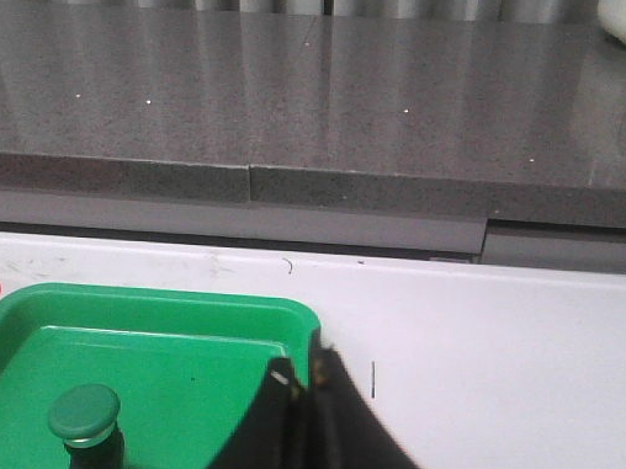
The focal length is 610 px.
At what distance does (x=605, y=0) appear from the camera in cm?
93.0

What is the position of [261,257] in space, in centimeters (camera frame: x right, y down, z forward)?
(-5.1, 2.3, 60.2)

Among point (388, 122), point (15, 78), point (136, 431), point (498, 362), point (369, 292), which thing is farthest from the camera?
point (15, 78)

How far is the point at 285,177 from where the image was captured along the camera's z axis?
1.846ft

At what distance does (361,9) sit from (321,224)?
664 mm

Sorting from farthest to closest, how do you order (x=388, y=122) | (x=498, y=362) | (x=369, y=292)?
(x=388, y=122), (x=369, y=292), (x=498, y=362)

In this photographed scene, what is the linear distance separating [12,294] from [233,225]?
210 millimetres

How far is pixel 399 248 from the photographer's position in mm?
609

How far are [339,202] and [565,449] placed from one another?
275 mm

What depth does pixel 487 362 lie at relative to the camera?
48.6cm

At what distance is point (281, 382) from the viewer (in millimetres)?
99

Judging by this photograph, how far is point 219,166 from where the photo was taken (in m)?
0.562

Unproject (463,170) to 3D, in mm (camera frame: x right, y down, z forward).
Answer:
(139, -59, 565)

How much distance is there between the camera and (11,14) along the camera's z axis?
39.59 inches

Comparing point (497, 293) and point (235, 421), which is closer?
point (235, 421)

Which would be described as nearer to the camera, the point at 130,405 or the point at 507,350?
the point at 130,405

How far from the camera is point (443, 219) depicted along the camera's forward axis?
0.579 metres

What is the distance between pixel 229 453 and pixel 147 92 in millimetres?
693

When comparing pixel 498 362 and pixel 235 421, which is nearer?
pixel 235 421

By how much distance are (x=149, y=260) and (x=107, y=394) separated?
0.872ft

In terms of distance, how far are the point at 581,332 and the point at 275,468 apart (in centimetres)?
50.2

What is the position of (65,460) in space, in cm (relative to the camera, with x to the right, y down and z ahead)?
(-16.0, 14.7, 39.1)

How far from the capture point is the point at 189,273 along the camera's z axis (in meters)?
0.575
